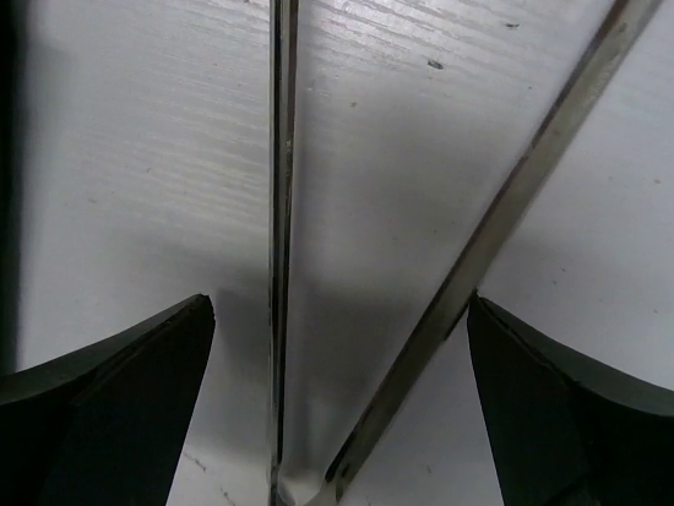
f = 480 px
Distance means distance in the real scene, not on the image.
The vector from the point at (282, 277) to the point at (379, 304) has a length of 32 millimetres.
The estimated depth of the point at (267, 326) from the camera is 159 millimetres.
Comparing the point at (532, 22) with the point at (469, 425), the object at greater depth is the point at (469, 425).
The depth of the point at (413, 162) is 138 millimetres.
